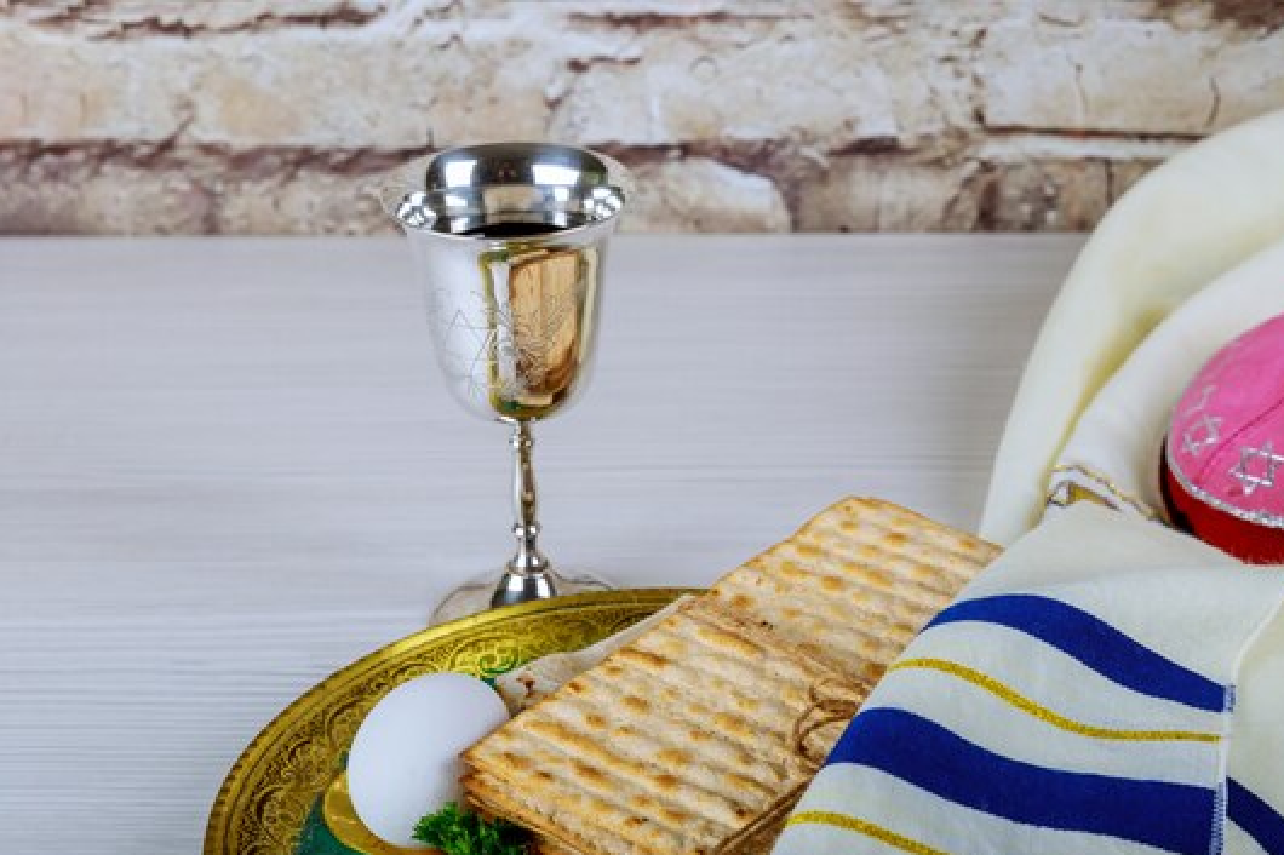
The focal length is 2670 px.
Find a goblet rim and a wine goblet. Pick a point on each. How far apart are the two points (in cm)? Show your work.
Goblet rim: pixel (572, 233), depth: about 83.9 cm
Wine goblet: pixel (512, 303), depth: about 84.3 cm
Difference across the image: about 2.9 cm
Depth difference = 84.3 - 83.9 = 0.4 cm
Total distance = sqrt(difference across the image^2 + depth difference^2) = sqrt(2.9^2 + 0.4^2) = 2.9 cm
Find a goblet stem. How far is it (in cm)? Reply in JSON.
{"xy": [526, 555], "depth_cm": 92.0}
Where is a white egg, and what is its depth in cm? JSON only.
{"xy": [417, 752], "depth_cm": 75.0}
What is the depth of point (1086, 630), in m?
0.731
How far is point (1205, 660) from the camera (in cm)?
72.1
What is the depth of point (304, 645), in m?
0.895
